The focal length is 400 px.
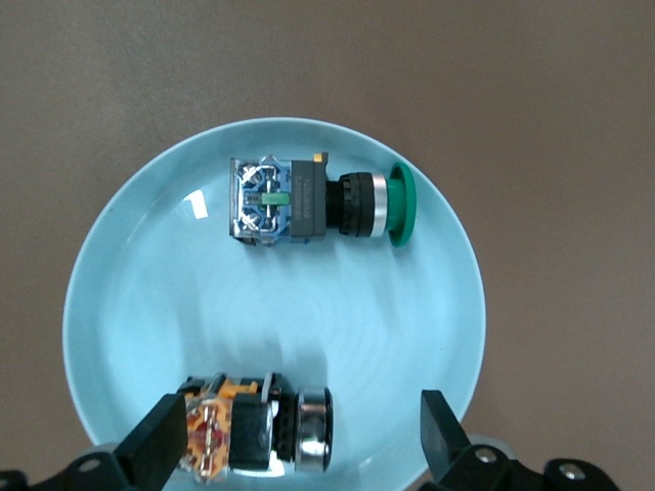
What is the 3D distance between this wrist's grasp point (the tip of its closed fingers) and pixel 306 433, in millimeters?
14

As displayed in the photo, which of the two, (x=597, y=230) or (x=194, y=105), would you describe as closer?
(x=194, y=105)

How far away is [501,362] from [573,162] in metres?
0.119

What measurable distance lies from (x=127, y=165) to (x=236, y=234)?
6.9cm

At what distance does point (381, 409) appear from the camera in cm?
19.9

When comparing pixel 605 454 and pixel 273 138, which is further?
pixel 605 454

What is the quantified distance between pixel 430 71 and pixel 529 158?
0.237 ft

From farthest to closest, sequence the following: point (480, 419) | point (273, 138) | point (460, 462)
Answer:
point (480, 419) → point (273, 138) → point (460, 462)

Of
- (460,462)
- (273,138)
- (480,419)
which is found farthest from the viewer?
(480,419)

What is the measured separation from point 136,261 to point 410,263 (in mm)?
131

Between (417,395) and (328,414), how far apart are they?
56 mm

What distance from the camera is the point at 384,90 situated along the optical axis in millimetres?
205

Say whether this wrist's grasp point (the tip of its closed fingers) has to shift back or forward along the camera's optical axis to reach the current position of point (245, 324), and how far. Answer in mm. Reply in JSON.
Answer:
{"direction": "forward", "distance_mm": 26}

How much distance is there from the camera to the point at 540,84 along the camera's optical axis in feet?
0.717

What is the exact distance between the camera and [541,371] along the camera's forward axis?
21.5 centimetres

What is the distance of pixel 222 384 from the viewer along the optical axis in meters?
0.177

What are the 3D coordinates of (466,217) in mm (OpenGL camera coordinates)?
(72, 17, -210)

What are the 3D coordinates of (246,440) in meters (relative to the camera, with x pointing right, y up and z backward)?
(-0.035, -0.078, -0.161)

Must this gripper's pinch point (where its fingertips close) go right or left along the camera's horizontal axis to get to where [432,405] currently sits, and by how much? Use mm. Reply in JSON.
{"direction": "right", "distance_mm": 45}

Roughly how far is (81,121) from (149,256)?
71 millimetres

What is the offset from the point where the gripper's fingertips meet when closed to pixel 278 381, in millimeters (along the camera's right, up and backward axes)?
(-14, 2, -18)

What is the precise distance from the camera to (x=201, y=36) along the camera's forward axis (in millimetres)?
192

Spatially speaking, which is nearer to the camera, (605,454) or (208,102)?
(208,102)

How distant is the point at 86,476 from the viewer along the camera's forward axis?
0.326 feet

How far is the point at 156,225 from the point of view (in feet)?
0.598

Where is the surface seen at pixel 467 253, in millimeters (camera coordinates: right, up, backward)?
(65, -1, -188)

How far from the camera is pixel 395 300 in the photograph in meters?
0.201
